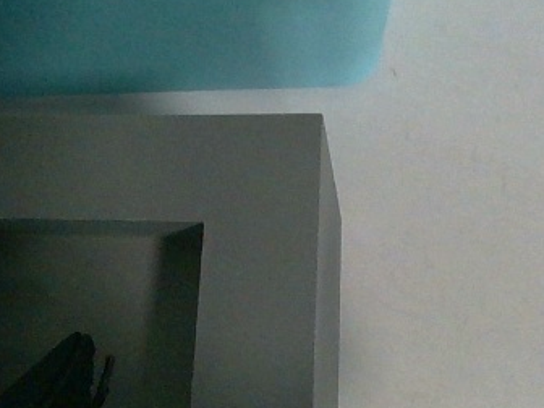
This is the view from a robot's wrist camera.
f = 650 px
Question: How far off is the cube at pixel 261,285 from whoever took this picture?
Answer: 0.109 metres

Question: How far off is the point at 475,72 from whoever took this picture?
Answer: 0.201 metres

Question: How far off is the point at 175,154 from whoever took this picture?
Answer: 0.117 metres

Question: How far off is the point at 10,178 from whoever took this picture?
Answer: 0.119 metres

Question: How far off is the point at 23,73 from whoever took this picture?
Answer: 0.197 metres

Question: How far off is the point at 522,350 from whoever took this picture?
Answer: 0.179 metres

